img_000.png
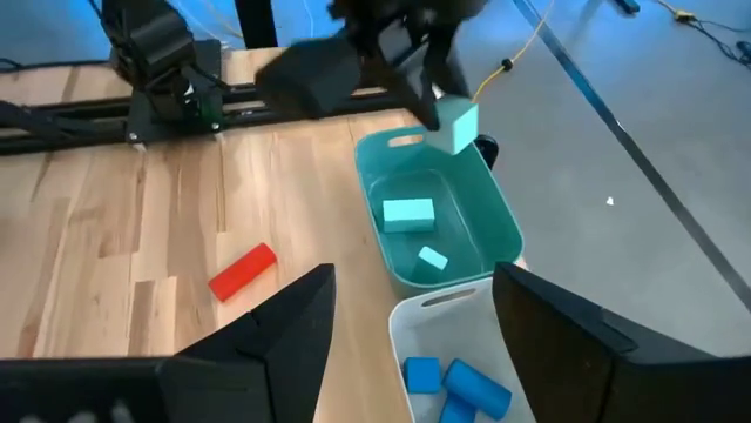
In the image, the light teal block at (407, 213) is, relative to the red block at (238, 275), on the right.
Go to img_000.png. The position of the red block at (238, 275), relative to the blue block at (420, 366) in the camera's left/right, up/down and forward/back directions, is 20 centimeters left, 8 centimeters up and 6 centimeters forward.
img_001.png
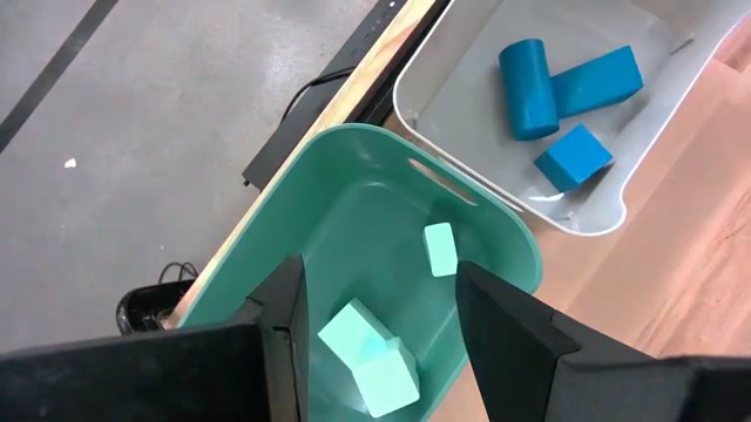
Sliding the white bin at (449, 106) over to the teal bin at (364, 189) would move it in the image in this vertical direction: down.
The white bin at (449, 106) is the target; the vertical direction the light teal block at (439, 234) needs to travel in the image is up.
